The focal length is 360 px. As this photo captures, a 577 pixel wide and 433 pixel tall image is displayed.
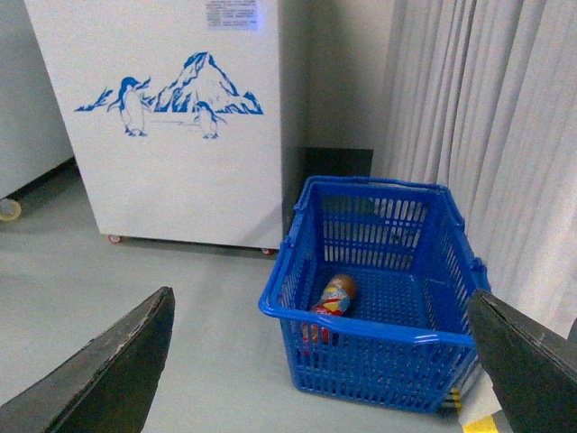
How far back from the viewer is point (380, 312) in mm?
799

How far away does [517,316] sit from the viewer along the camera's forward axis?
3.34 inches

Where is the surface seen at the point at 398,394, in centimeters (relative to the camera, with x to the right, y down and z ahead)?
(17.9, 28.3, 58.1)

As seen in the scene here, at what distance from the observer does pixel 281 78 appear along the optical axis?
0.741 metres

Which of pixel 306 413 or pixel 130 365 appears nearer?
pixel 130 365

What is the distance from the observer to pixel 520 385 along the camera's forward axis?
0.264 feet

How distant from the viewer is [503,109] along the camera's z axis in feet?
1.528

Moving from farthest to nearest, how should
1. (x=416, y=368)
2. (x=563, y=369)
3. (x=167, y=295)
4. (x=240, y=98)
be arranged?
(x=240, y=98) → (x=416, y=368) → (x=167, y=295) → (x=563, y=369)

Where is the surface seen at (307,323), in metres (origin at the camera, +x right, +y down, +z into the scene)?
(0.027, 0.145, 0.509)

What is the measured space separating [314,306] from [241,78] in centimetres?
49.1

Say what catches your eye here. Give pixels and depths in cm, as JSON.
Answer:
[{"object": "blue basket", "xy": [388, 365], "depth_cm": 54.3}, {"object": "drink", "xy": [334, 299], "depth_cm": 76.2}]

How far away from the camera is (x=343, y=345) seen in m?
0.546

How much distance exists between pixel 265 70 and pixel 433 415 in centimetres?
71.5

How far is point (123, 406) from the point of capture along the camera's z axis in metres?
0.077

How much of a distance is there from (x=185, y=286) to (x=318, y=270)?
0.327 m

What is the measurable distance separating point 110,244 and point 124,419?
103.5 centimetres

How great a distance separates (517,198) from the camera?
443 mm
